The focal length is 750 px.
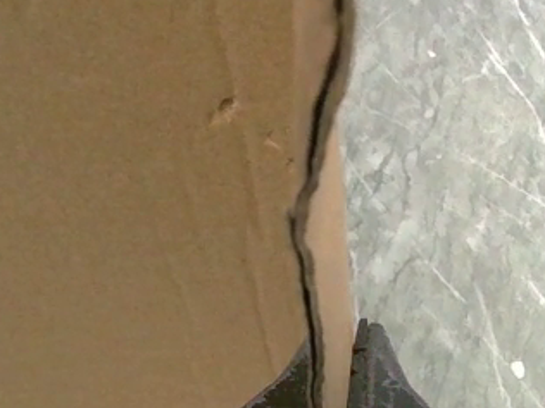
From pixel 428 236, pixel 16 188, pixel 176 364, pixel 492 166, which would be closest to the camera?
pixel 16 188

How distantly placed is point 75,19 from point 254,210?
3.9 cm

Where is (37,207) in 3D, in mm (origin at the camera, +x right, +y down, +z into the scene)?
(-38, 1, 131)

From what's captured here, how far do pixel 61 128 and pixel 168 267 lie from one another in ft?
0.10

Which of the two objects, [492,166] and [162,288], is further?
[492,166]

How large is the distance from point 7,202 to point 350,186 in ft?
1.04

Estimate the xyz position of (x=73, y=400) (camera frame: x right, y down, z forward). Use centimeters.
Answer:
(-4.2, 4.3, 16.7)

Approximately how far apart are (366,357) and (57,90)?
61mm

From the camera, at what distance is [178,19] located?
0.339ft

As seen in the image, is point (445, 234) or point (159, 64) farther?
point (445, 234)

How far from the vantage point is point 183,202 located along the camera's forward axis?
0.12 metres

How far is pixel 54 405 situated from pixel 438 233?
31.0 centimetres

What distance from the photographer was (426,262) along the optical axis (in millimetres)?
430

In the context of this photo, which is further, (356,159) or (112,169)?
(356,159)

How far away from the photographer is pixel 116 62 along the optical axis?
0.11 metres

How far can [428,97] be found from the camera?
484 millimetres

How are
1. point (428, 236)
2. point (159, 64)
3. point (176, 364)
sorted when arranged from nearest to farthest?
1. point (159, 64)
2. point (176, 364)
3. point (428, 236)

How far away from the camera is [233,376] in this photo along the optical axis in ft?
0.50

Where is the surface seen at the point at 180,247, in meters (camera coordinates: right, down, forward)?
(-0.015, 0.008, 0.132)

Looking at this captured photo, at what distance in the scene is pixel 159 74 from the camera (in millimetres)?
110

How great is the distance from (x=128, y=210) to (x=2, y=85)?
0.03 metres

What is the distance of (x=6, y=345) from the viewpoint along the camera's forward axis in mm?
157

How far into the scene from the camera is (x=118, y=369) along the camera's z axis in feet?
0.52
